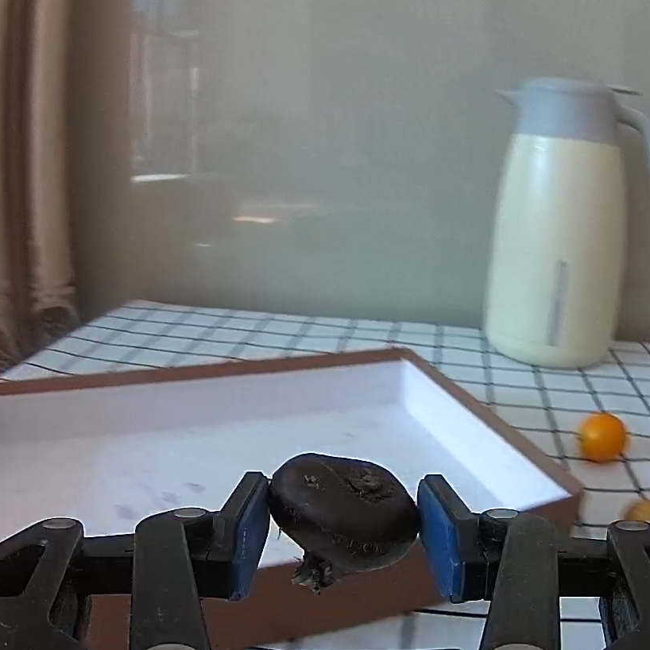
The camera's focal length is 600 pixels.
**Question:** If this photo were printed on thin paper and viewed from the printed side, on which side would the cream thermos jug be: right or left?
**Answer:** right

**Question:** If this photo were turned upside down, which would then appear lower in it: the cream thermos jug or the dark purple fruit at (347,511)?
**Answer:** the cream thermos jug

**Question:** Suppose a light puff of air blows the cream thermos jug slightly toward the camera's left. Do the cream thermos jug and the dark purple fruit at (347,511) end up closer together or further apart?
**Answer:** closer together

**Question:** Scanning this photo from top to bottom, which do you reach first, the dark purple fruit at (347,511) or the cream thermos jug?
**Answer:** the cream thermos jug

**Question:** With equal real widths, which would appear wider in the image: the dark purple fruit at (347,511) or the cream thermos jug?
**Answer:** the dark purple fruit

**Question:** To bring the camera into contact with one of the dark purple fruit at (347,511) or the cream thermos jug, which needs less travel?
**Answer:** the dark purple fruit

